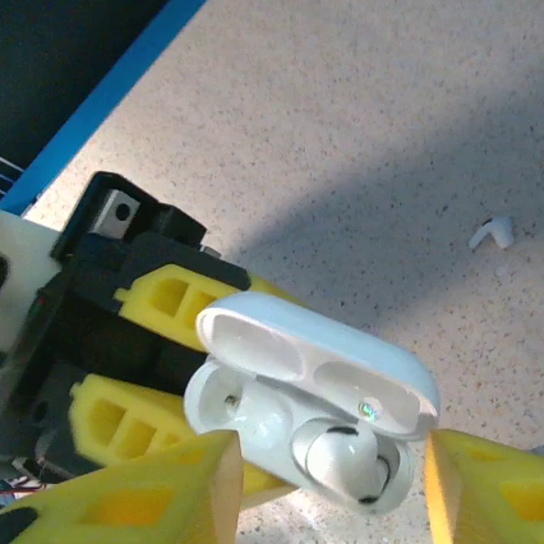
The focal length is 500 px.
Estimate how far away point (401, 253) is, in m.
0.378
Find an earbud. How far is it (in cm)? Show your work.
Pixel: (344, 462)
Edges: (311, 440), (388, 478)
Size in the image = √((388 - 311)² + (478 - 440)²) = 86 px
True size ≈ 2.1 cm
Depth = focal length · true size / size in the image = 500 · 2.1 / 86 = 12.2 cm
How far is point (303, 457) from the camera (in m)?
0.116
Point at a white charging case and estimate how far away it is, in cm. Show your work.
Pixel: (287, 369)
Edges: (273, 473), (337, 322)
Size in the image = √((337 - 273)² + (473 - 322)²) = 164 px
True size ≈ 4.0 cm
Depth = focal length · true size / size in the image = 500 · 4.0 / 164 = 12.2 cm
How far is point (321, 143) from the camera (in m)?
0.441
